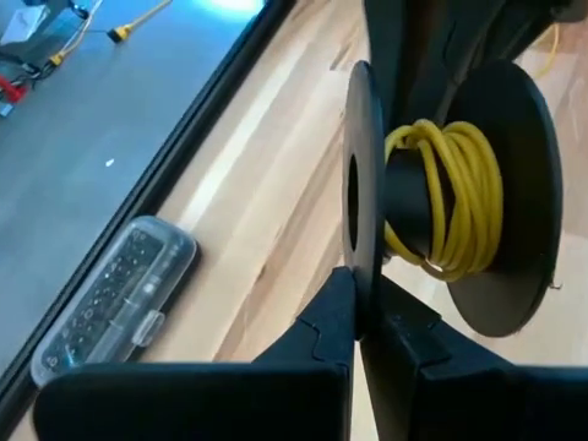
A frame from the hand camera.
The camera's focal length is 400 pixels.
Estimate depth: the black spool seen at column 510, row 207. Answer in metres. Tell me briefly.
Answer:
Close to 0.09 m.
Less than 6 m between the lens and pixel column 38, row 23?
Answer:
yes
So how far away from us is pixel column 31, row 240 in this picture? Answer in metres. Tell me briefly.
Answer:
It's roughly 1.81 m from the lens.
